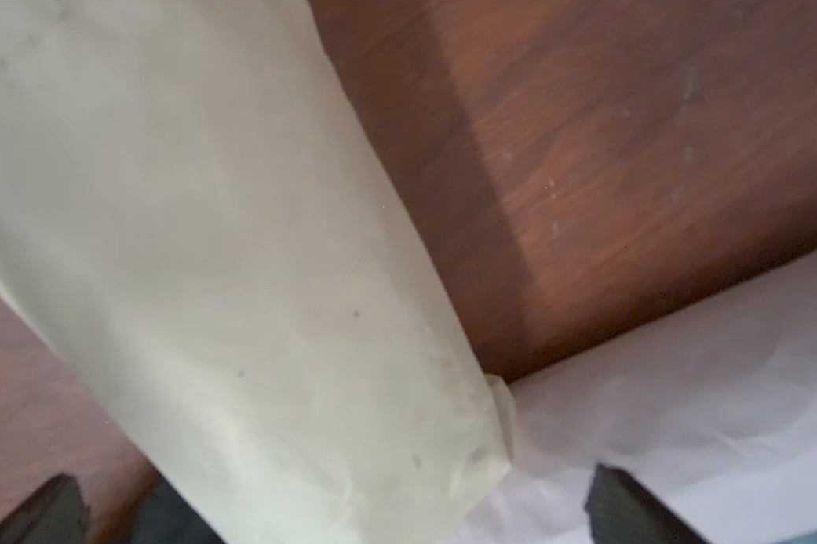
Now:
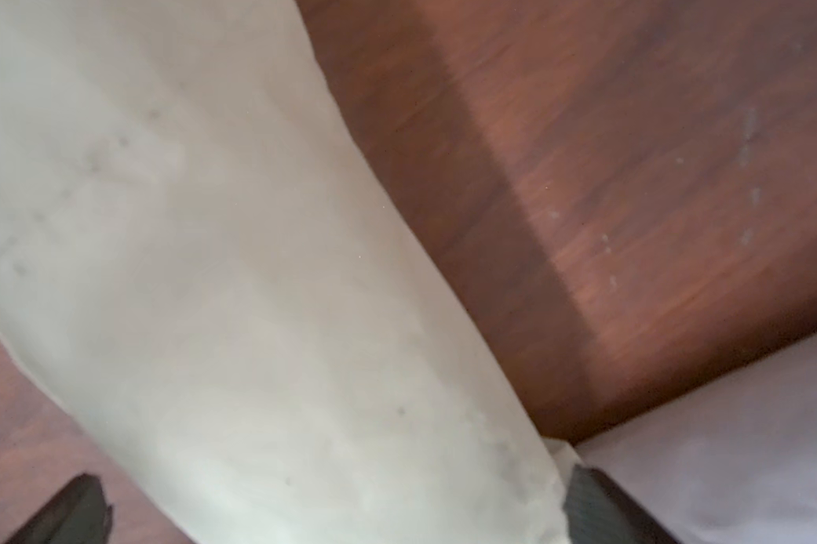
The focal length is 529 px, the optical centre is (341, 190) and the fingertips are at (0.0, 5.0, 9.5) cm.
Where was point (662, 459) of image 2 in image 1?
[585, 395]
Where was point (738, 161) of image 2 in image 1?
[677, 119]
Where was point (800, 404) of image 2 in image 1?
[709, 346]
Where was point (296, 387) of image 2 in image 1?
[253, 281]
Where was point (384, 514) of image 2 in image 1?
[331, 416]
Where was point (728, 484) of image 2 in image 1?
[642, 416]
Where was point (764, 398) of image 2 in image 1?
[679, 341]
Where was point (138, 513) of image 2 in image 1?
[74, 437]
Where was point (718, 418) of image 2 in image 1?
[637, 360]
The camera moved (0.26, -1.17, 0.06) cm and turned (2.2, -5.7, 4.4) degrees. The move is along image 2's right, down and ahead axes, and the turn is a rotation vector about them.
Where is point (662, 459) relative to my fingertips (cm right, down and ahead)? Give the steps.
In image 1: (585, 395)
Lens distortion: small
Without the rotation = (585, 395) rotated by (-2.2, 5.7, -4.4) degrees = (674, 408)
Shift in y = 408 − 459 = -51 px
Pixels from centre = 408 − 190 = 218 px
Depth = (focal length × move down − pixels from centre × move ahead) ÷ shift = (529 × (-1.17) − 218 × 0.06) ÷ (-51) = (-618.93 − 13.08) ÷ (-51) = -632.01 ÷ (-51) = 12.4 cm
Right of the camera ≈ 7.6 cm
Down from the camera ≈ 5.9 cm
Offset = (right, down, depth) − fingertips = (7.6, 5.9, 12.4) − (0.0, 5.0, 9.5) = (7.6, 0.9, 2.9) cm
Between the fingers? no
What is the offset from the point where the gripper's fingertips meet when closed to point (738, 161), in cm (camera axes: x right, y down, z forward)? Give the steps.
In image 1: (677, 119)
Lens distortion: small
Without the rotation = (677, 119) rotated by (-2.2, 5.7, -4.4) degrees = (748, 106)
Shift in y = 106 − 161 = -55 px
Pixels from centre = 106 − 190 = -84 px
Depth = (focal length × move down − pixels from centre × move ahead) ÷ shift = (529 × (-1.17) − (-84) × 0.06) ÷ (-55) = (-618.93 − (-5.04)) ÷ (-55) = -613.89 ÷ (-55) = 11.2 cm
Right of the camera = (x − centre x) × depth ÷ focal length = (738 − 341) × 11.2 ÷ 529 = 8.4 cm
Down from the camera = (y − centre y) × depth ÷ focal length = (161 − 190) × 11.2 ÷ 529 = -0.6 cm
Offset = (right, down, depth) − fingertips = (8.4, -0.6, 11.2) − (0.0, 5.0, 9.5) = (8.4, -5.6, 1.7) cm
Between the fingers? no
